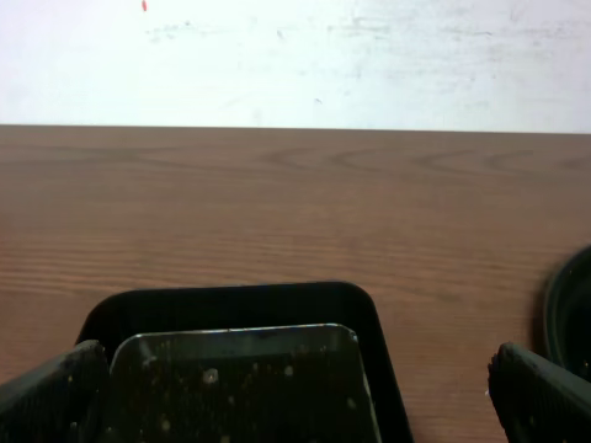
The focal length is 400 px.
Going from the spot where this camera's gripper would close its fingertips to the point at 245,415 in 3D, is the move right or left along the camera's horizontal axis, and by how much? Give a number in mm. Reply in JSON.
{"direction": "left", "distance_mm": 30}

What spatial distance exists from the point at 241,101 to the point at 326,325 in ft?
1.295

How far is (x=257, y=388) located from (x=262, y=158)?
33.1 centimetres

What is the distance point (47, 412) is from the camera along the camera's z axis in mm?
76

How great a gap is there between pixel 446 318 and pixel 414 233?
11.0 centimetres

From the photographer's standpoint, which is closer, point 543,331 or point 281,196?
point 543,331

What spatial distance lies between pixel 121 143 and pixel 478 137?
51.5 cm

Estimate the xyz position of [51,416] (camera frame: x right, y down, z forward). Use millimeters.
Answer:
(-48, 38, 78)

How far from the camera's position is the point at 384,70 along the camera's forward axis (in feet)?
1.812

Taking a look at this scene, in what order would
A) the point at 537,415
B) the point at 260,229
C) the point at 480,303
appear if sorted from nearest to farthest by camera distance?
the point at 537,415
the point at 480,303
the point at 260,229

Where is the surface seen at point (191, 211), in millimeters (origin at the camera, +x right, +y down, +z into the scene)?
(-111, -11, 429)

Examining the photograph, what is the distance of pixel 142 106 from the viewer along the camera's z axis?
0.595 metres

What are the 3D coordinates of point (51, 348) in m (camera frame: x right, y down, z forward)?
(-0.176, 0.092, 0.287)

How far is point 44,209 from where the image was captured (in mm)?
432

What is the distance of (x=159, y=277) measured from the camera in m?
0.347

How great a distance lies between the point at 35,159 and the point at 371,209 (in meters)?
0.442

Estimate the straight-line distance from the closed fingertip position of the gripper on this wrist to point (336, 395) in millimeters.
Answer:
178

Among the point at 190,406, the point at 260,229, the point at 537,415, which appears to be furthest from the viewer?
the point at 260,229

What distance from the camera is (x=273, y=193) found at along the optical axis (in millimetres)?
457

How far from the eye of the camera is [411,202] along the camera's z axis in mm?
442

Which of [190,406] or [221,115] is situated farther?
[221,115]

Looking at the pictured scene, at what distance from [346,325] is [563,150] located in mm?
455

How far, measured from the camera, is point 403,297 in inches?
12.87

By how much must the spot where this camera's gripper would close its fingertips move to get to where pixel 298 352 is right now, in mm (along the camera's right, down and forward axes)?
(2, 58, 185)

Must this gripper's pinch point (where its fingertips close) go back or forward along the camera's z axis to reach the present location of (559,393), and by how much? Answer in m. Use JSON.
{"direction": "back", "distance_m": 0.023}

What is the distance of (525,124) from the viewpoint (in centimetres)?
59.1
